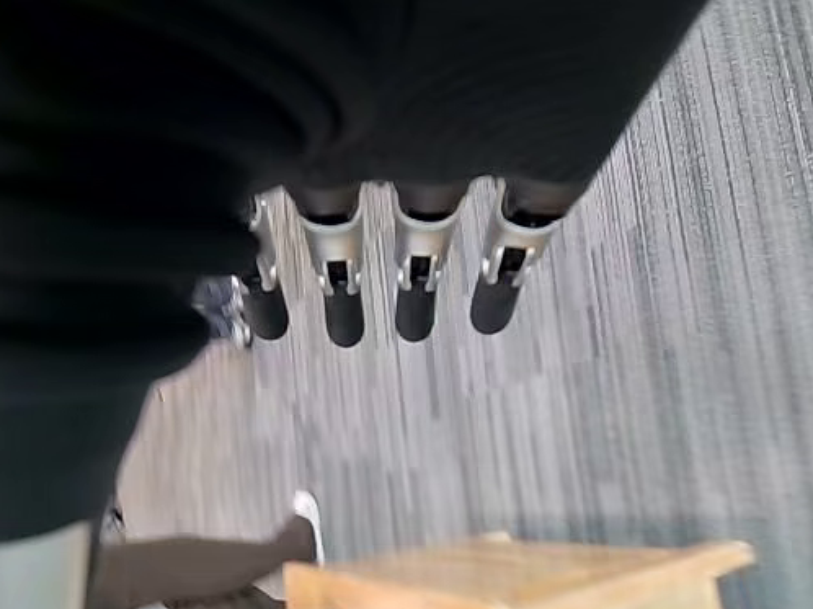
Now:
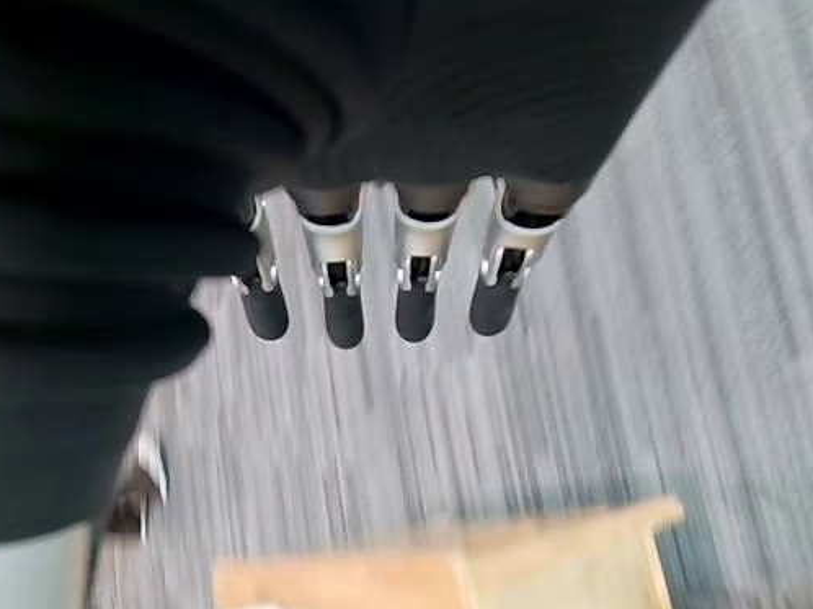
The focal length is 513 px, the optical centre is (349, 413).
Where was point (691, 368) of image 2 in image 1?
[771, 410]
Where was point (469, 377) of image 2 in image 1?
[537, 397]
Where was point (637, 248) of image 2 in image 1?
[722, 281]
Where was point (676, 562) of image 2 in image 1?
[741, 605]
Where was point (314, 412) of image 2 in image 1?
[382, 415]
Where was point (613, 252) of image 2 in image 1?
[695, 283]
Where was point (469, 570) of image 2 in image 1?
out of view
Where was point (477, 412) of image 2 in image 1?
[543, 432]
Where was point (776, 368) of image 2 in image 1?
out of view
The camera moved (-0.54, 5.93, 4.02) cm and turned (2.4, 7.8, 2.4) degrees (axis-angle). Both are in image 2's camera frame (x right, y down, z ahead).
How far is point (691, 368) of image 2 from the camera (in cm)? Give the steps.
Match in image 1: (771, 410)
Lens distortion: small
Without the rotation = (771, 410) rotated by (-2.4, -7.8, -2.4) degrees = (665, 416)
Shift in y = 416 − 368 = 48 px
Pixels from centre = 416 − 413 = 3 px
Depth = (focal length × move down − pixels from centre × move ahead) / shift = (513 × 5.93 − 3 × 4.02) / 48 = (3042.09 − 12.06) / 48 = 3030.03 / 48 = 63.1 cm
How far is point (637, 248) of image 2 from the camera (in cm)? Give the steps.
Match in image 1: (722, 281)
Lens distortion: small
Without the rotation = (722, 281) rotated by (-2.4, -7.8, -2.4) degrees = (617, 301)
Shift in y = 301 − 248 = 53 px
Pixels from centre = 301 − 413 = -112 px
Depth = (focal length × move down − pixels from centre × move ahead) / shift = (513 × 5.93 − (-112) × 4.02) / 53 = (3042.09 − (-450.24)) / 53 = 3492.33 / 53 = 65.9 cm
